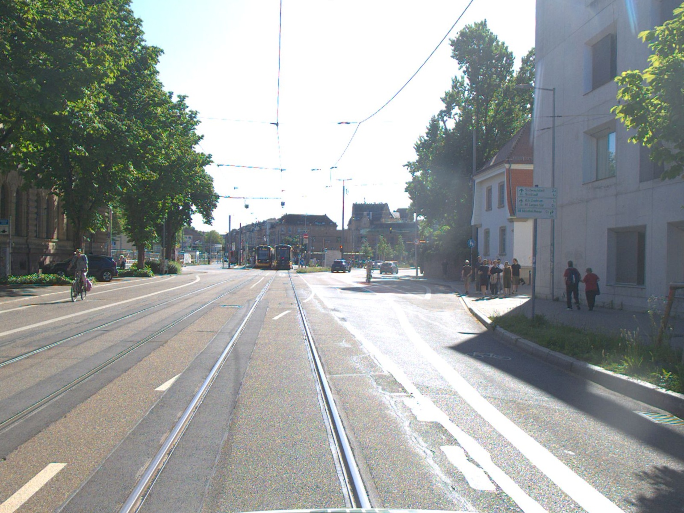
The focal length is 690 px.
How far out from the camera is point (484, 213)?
53817 mm

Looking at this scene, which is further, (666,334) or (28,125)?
(28,125)

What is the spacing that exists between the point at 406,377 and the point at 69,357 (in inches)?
209

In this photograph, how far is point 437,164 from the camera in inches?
2625

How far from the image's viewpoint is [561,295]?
2880 centimetres

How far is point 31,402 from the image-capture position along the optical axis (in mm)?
7249

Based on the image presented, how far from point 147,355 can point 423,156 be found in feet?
203

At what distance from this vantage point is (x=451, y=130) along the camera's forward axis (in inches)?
2621

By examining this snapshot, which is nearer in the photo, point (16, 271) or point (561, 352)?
point (561, 352)

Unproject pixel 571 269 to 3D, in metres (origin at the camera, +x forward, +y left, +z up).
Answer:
(23.45, -7.75, -0.41)

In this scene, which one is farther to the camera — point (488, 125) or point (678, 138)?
point (488, 125)

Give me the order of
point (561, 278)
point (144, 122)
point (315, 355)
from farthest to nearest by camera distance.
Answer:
point (144, 122) → point (561, 278) → point (315, 355)

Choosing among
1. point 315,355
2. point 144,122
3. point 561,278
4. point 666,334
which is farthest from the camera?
point 144,122

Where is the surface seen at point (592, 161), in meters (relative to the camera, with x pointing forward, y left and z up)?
(26.83, -9.67, 3.48)

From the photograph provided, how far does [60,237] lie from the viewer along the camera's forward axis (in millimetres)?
51176

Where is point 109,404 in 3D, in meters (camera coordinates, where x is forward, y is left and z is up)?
(7.17, 2.43, -1.47)

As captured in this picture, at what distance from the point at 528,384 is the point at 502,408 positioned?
75.1 inches

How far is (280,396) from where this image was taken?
7.74 meters

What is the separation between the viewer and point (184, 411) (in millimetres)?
7057

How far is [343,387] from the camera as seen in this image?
8.37 m

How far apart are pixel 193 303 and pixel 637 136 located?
16.5 meters

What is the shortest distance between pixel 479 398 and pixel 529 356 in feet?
15.9

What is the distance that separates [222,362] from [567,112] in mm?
22443
